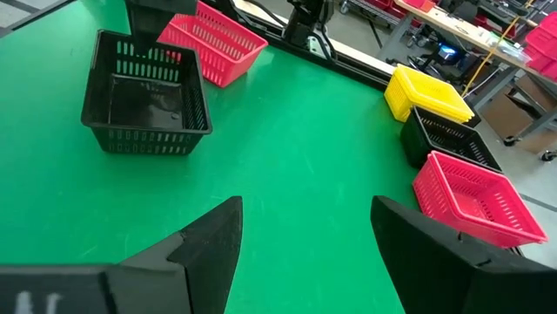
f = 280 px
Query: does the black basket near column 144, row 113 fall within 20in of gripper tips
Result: yes
